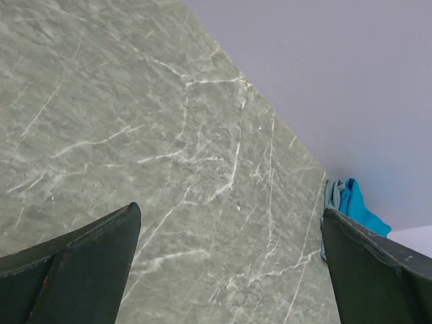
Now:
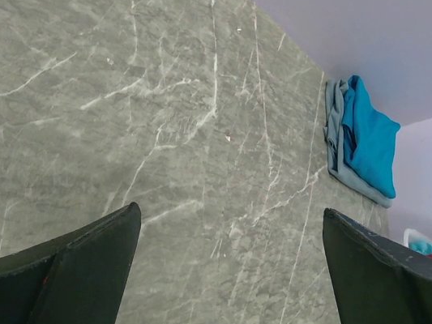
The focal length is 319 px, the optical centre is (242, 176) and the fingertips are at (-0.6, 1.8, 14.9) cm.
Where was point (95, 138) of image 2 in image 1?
[142, 184]
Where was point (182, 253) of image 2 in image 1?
[186, 291]
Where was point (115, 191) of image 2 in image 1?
[147, 227]
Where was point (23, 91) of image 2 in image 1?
[105, 143]
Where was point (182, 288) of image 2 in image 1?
[181, 321]
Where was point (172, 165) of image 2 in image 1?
[192, 218]
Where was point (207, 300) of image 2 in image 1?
out of view
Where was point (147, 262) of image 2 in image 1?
[158, 289]
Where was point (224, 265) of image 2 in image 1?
[218, 312]
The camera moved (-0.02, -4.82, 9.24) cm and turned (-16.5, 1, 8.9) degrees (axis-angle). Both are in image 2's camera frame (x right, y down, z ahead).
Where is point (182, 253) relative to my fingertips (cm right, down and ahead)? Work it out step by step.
Match in image 1: (186, 291)
Lens distortion: small
Without the rotation = (186, 291) rotated by (16.5, -1, -8.9) degrees = (194, 202)
Disparity in y = 202 - 253 = -51 px
Pixels from centre = 202 - 176 = 26 px
Depth = (focal length × move down - pixels from centre × move ahead) / disparity = (319 × (-4.82) - 26 × 9.24) / (-51) = (-1537.58 - 240.24) / (-51) = -1777.82 / (-51) = 34.9 cm
Right of the camera ≈ -6.6 cm
Down from the camera ≈ 8.6 cm
From the fingertips = (right, down, depth) - fingertips = (-6.6, 8.6, 34.9) - (-0.6, 1.8, 14.9) = (-6.0, 6.8, 20.0) cm
Would the fingertips close on that exact spot? no
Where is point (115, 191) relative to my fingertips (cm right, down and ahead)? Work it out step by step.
Match in image 1: (147, 227)
Lens distortion: small
Without the rotation = (147, 227) rotated by (16.5, -1, -8.9) degrees = (144, 149)
Disparity in y = 149 - 191 = -42 px
Pixels from centre = 149 - 176 = -27 px
Depth = (focal length × move down - pixels from centre × move ahead) / disparity = (319 × (-4.82) - (-27) × 9.24) / (-42) = (-1537.58 - (-249.48)) / (-42) = -1288.1 / (-42) = 30.7 cm
Right of the camera = (x - centre x) × depth / focal length = (115 - 242) × 30.7 / 319 = -12.2 cm
Down from the camera = (y - centre y) × depth / focal length = (191 - 176) × 30.7 / 319 = 1.4 cm
From the fingertips = (right, down, depth) - fingertips = (-12.2, 1.4, 30.7) - (-0.6, 1.8, 14.9) = (-11.6, -0.4, 15.8) cm
Would the fingertips close on that exact spot? no
